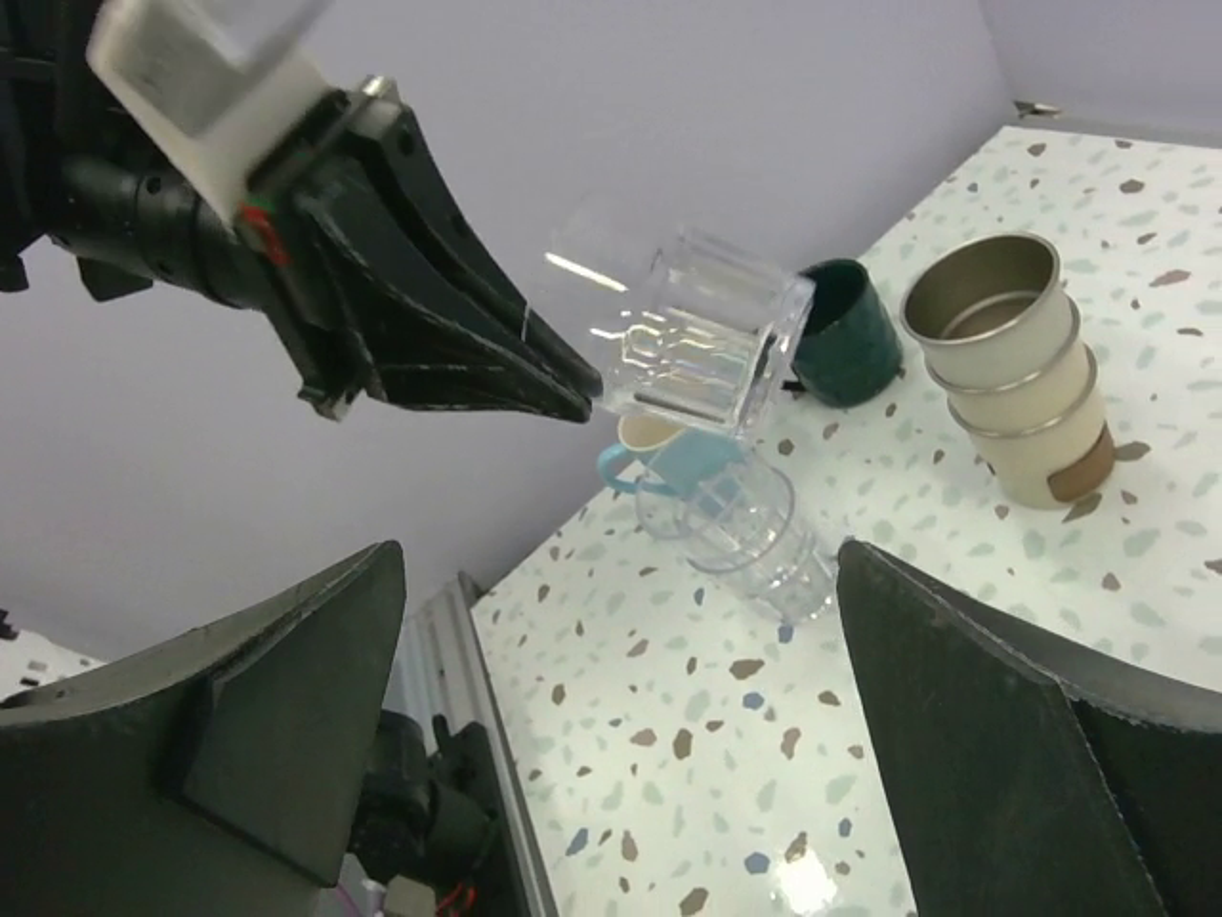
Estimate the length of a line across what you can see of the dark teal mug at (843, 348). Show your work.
True span ≈ 11.5 cm
Edges: (805, 272), (868, 398)
Apparent span = √((868 - 805)² + (398 - 272)²) = 141 px
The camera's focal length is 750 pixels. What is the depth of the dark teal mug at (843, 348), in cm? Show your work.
Depth = focal length × true span / apparent span = 750 × 11.5 / 141 = 61.2 cm
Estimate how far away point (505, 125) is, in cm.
59.8
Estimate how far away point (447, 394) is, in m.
0.285
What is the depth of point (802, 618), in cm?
51.1
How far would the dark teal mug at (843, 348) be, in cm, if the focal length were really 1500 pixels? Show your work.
Depth = focal length × true span / apparent span = 1500 × 11.5 / 141 = 122.3 cm
